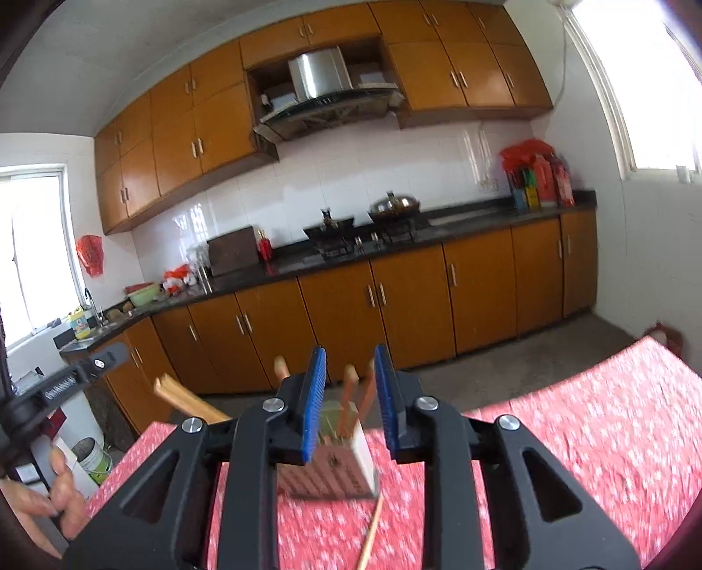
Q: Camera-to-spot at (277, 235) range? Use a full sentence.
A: Relative to the camera, the spot at (277, 235) sits at a depth of 1.8 m.
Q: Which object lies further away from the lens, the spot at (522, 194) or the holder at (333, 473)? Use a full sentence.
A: Out of the spot at (522, 194) and the holder at (333, 473), the one further from the camera is the spot at (522, 194).
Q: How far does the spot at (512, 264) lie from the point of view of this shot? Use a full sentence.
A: Relative to the camera, the spot at (512, 264) sits at a depth of 1.3 m.
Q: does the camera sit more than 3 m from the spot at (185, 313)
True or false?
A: false
